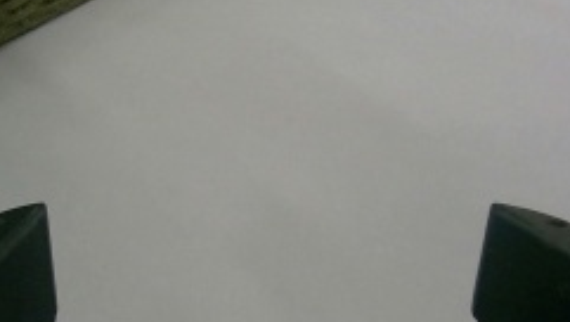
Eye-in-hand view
Q1. what is distance of point (x=564, y=176) to the camera
Reply in plain English.
A1. 28.5 cm, roughly.

Q2. Give an estimate of the distance between point (x=367, y=105) and point (x=564, y=176). Reply in plain English.
A2. My estimate is 10.9 cm.

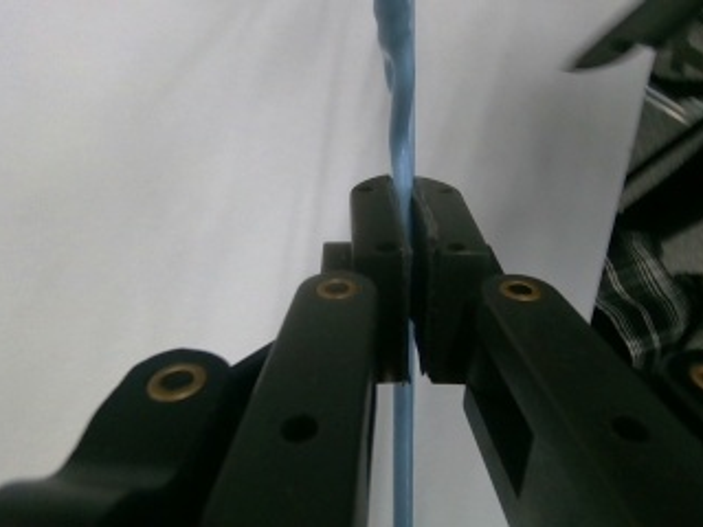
Q3. what is distance of point (x=453, y=240) to the camera
Reply in plain English.
A3. 9.0 cm, roughly.

Q4. Give an estimate of the distance between point (x=62, y=216) and point (x=238, y=45). Reply in plain English.
A4. My estimate is 12.6 cm.

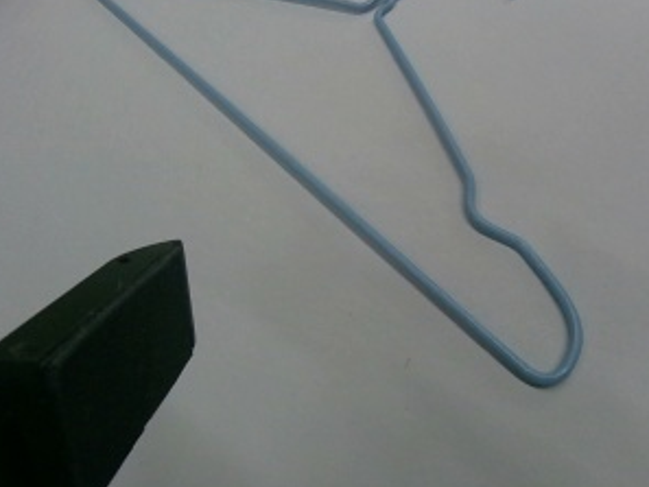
Q5. what is distance of point (x=381, y=315) to the camera
Reply in plain English.
A5. 18.2 cm, roughly.

Q6. Give an estimate of the distance between point (x=311, y=335) and point (x=547, y=394). Reply in plain English.
A6. My estimate is 8.7 cm.

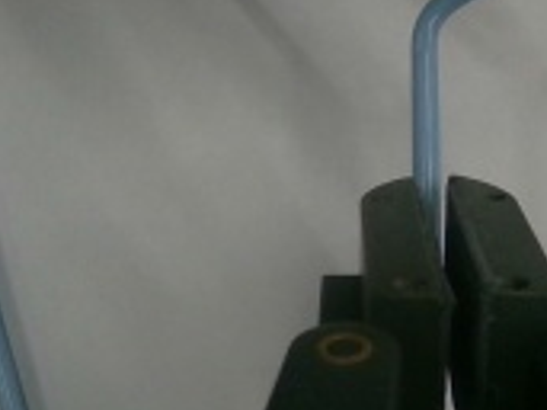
Q7. what is distance of point (x=337, y=17) to the camera
Reply in plain English.
A7. 15.9 cm, roughly.

Q8. Give an estimate of the distance between point (x=449, y=36) and point (x=33, y=120). Reply in plain English.
A8. My estimate is 9.3 cm.

